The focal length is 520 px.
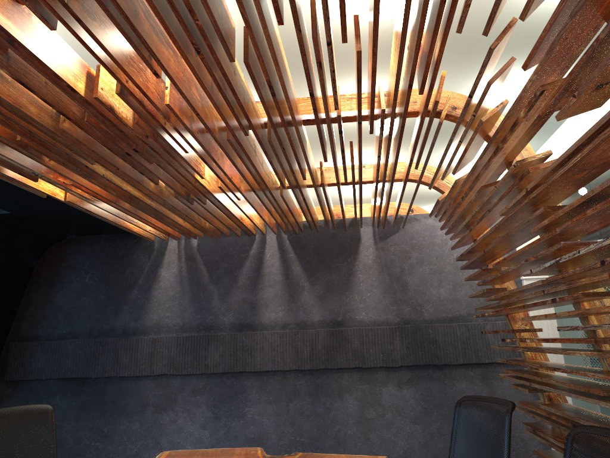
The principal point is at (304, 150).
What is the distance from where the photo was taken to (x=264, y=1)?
2.25 m

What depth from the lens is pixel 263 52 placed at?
2576 millimetres

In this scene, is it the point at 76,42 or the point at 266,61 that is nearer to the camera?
the point at 266,61

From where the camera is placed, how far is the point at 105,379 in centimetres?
643

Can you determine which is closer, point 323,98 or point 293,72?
point 323,98

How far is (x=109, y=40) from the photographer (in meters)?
2.45

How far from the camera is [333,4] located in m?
3.23

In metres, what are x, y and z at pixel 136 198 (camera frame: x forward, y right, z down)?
(5.00, -1.61, 0.46)

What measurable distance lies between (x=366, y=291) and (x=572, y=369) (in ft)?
11.2

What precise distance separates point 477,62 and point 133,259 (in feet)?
16.7

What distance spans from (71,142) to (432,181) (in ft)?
9.45

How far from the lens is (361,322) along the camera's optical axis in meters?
6.34

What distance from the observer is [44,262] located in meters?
7.02

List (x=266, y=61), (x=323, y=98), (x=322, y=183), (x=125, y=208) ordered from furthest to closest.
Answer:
1. (x=125, y=208)
2. (x=322, y=183)
3. (x=323, y=98)
4. (x=266, y=61)

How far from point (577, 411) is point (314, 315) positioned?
3399 millimetres

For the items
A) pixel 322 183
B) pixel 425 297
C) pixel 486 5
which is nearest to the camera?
pixel 486 5

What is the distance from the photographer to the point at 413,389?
6039 mm

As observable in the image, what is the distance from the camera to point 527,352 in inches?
179

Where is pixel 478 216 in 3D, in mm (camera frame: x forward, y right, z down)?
(4186, 1387, 525)

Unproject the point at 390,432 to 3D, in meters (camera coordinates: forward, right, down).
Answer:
(5.92, 0.97, 3.18)

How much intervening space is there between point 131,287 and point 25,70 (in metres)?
4.71

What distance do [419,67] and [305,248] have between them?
421cm

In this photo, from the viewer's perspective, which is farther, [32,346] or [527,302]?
[32,346]
